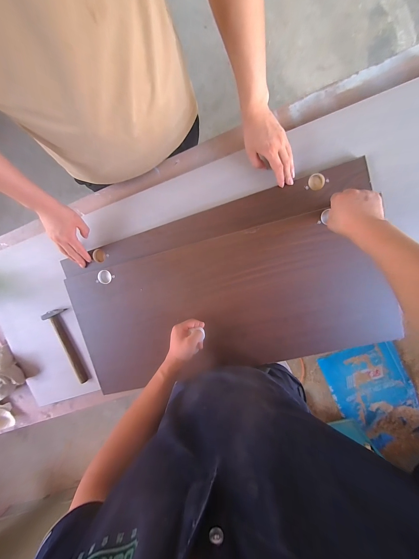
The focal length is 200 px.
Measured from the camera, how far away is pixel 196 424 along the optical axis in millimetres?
284

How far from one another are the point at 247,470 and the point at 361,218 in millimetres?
408

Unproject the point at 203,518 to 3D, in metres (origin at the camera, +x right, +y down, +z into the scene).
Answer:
(-0.005, 0.200, 0.169)

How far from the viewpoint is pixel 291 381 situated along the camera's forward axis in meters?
0.508

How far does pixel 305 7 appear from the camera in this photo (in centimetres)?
109.3

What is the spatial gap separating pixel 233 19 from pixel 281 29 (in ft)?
4.140

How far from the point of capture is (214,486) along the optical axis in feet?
0.629

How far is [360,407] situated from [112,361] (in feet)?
5.195

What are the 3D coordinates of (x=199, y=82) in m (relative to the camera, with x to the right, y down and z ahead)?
(-0.061, -1.150, 1.177)

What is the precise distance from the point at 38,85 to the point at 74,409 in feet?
2.666

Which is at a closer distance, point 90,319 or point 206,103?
point 90,319

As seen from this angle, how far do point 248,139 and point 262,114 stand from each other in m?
0.050

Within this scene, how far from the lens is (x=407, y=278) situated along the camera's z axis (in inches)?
11.32

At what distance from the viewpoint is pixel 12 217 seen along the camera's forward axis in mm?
1501

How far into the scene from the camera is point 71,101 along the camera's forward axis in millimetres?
279

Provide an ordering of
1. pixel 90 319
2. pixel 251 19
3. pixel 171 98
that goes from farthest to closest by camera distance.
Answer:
pixel 90 319 > pixel 171 98 > pixel 251 19

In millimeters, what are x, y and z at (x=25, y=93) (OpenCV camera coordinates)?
(-240, -242, 262)

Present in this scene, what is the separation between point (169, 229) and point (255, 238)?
0.220m

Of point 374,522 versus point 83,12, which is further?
point 83,12

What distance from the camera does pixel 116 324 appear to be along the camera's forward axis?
565 mm

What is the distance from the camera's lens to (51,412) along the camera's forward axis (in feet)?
2.184

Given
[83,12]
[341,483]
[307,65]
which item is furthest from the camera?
[307,65]

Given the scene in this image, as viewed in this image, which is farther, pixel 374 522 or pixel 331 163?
pixel 331 163
